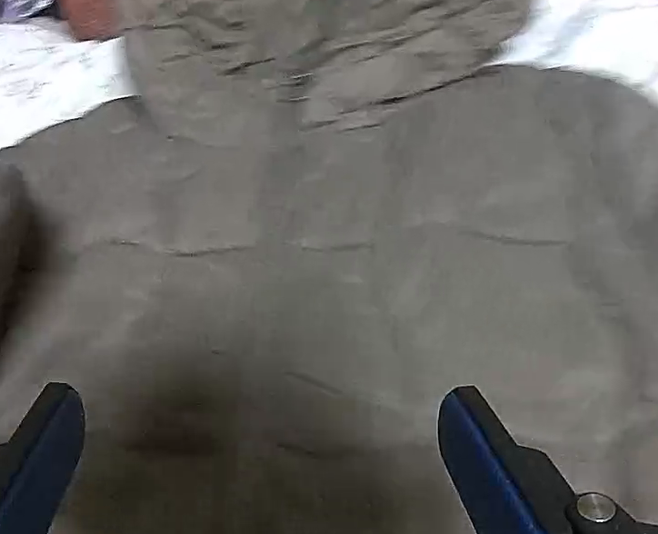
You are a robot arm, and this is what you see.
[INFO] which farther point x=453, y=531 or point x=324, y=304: point x=324, y=304
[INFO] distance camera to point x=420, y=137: 11.6 in
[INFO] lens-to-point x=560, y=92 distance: 11.7 in
